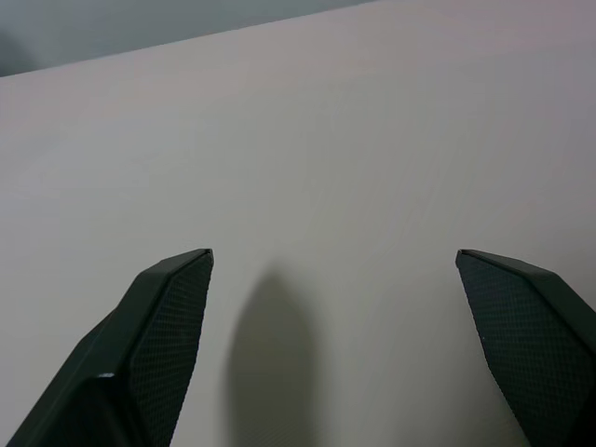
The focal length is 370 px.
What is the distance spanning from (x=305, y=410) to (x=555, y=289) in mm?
63

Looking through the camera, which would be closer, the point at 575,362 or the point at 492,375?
the point at 575,362

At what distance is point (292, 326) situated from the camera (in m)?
0.108

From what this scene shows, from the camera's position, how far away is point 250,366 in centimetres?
10.2

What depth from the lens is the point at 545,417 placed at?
0.066m

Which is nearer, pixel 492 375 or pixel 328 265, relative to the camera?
pixel 492 375

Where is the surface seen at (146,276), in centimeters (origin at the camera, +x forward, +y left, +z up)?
(7.4, 3.0, -1.1)

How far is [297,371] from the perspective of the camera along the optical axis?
0.327 ft

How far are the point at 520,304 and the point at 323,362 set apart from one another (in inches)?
2.00

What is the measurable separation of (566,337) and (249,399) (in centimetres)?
7.3

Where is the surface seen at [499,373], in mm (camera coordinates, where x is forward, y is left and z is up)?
(79, -45, -33)

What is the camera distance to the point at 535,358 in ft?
0.224

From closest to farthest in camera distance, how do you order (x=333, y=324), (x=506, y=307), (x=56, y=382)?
(x=56, y=382), (x=506, y=307), (x=333, y=324)

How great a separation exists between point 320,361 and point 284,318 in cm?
1.7

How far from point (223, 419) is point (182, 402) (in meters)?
0.025

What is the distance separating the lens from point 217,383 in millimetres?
100

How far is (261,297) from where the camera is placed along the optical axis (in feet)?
0.384

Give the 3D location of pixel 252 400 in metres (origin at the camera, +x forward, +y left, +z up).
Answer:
(0.096, 0.011, -0.047)

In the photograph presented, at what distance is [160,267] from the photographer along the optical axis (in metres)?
0.079

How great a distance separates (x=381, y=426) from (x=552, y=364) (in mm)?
41

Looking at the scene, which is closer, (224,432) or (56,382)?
(56,382)

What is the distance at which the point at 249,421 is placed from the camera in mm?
93

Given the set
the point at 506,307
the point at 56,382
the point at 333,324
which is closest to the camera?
the point at 56,382
